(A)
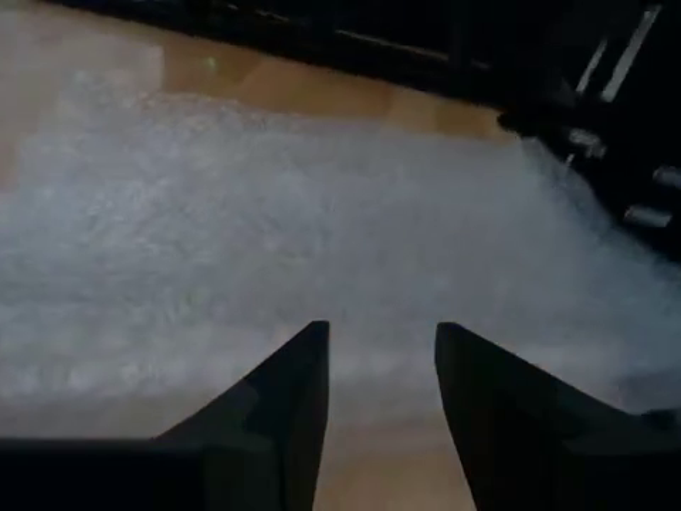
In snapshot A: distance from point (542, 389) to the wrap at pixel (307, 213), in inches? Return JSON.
{"result_in": 8.2}
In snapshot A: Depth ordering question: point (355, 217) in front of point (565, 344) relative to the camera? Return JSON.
{"result": false}
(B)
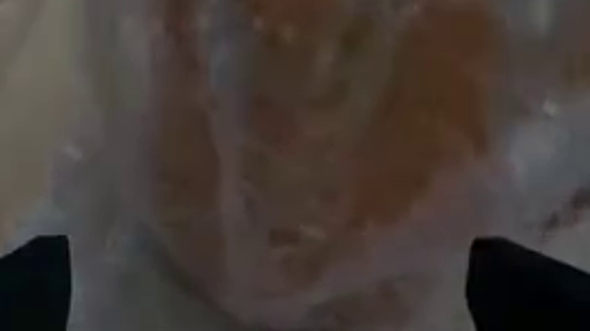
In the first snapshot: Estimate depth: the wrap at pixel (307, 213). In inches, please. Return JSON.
{"result_in": 10.5}
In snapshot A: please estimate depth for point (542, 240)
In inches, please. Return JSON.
{"result_in": 11.3}
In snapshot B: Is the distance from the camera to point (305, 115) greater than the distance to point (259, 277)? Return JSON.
{"result": false}
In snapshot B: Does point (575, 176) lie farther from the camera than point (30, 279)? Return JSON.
{"result": true}
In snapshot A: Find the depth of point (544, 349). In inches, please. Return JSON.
{"result_in": 8.6}
